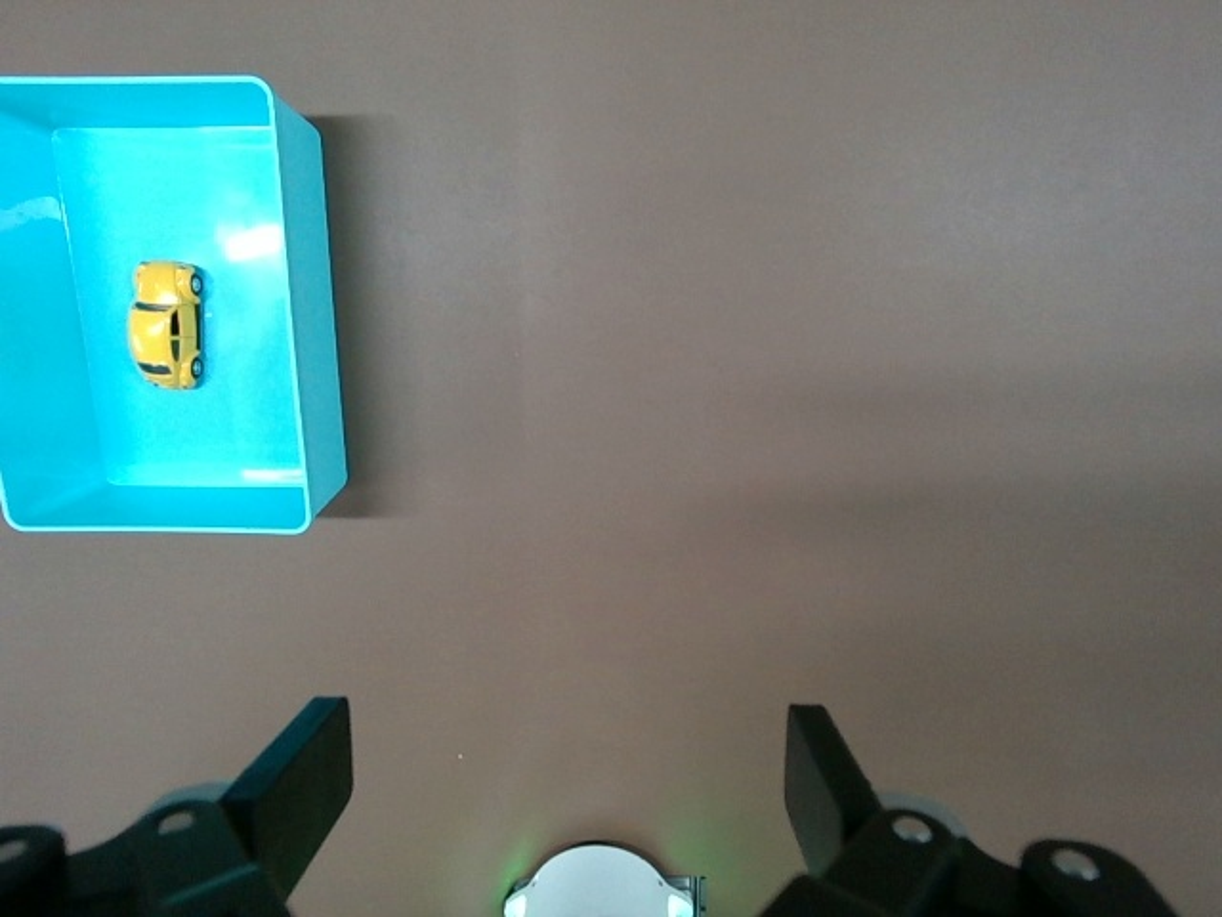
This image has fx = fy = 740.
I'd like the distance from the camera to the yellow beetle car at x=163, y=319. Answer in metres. About 0.597 m.
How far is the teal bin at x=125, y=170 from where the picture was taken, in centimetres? About 60.9 cm.
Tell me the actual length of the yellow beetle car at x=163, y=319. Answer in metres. About 0.102 m.
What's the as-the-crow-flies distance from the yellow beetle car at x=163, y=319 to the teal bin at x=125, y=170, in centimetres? About 13.3 cm.
